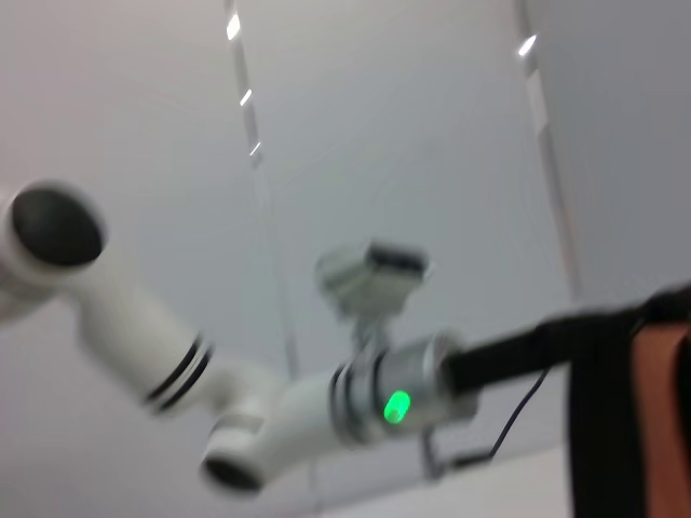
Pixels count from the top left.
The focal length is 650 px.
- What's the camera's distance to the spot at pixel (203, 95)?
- about 86.2 centimeters
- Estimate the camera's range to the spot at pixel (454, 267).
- about 91.2 centimeters
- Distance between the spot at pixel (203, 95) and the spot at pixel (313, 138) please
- about 15.4 centimeters
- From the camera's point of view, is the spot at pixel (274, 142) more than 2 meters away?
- no
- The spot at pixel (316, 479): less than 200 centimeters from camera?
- yes
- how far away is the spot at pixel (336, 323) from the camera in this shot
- about 87.6 centimeters
